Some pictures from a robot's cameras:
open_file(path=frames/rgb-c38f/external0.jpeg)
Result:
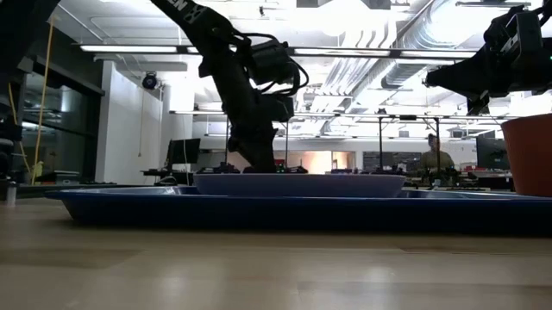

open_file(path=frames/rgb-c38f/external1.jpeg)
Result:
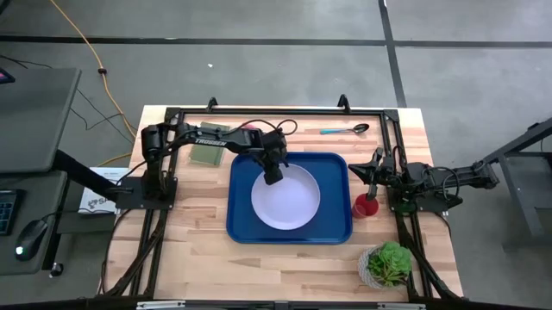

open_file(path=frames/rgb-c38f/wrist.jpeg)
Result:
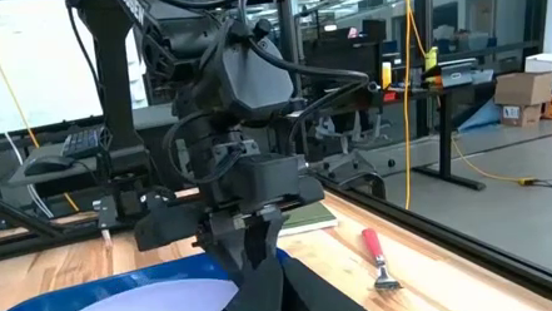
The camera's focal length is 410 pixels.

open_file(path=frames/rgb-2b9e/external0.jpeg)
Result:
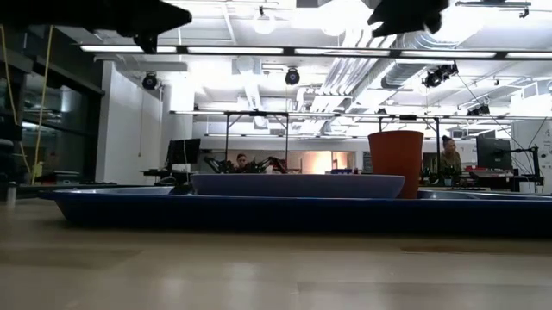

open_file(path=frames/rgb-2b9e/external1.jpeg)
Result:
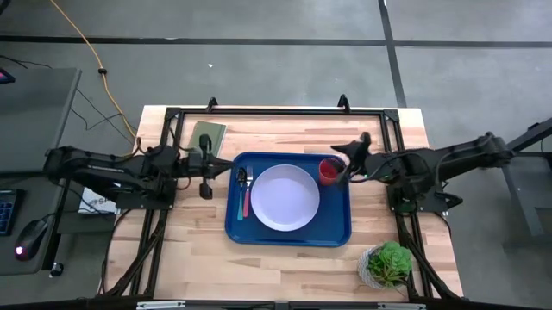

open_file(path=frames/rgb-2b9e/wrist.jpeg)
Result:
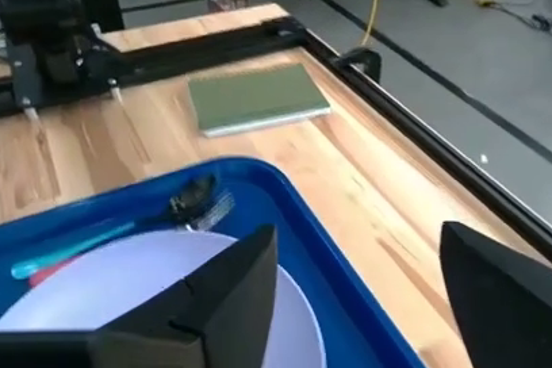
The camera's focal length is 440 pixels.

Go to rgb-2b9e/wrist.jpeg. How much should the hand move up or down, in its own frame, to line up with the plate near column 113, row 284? Down by 6.9 inches.
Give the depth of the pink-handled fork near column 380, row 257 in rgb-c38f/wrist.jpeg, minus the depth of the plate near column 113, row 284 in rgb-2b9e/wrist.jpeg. 4.9 inches.
